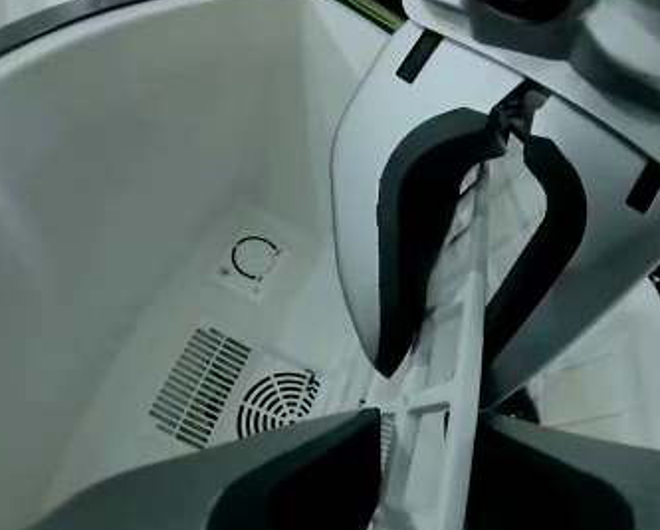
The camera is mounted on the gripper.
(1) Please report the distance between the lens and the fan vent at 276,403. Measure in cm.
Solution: 23.3 cm
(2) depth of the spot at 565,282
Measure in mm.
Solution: 59 mm
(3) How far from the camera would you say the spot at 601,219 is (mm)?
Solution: 51 mm
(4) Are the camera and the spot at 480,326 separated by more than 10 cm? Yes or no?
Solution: No
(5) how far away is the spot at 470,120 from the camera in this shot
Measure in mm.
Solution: 64 mm
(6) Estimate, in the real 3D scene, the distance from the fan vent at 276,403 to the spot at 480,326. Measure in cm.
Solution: 20.2 cm
